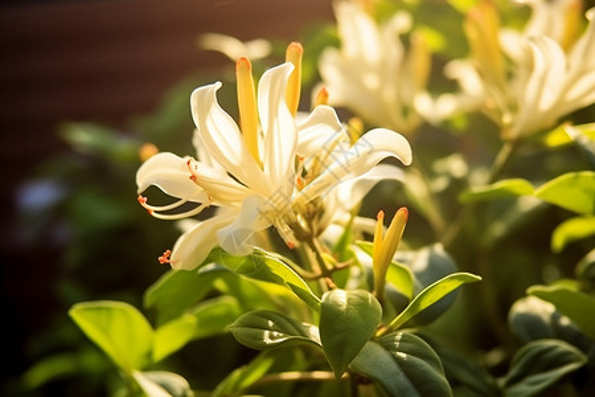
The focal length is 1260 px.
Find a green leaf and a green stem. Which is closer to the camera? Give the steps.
Green leaf: at (269, 271), depth ~ 28.5 cm
Green stem: at (472, 205), depth ~ 38.1 cm
Depths: 28.5 < 38.1
Closer: green leaf
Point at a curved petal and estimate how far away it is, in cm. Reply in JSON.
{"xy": [277, 127], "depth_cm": 28.7}
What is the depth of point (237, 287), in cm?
34.0
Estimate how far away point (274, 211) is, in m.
0.288
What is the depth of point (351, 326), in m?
0.266
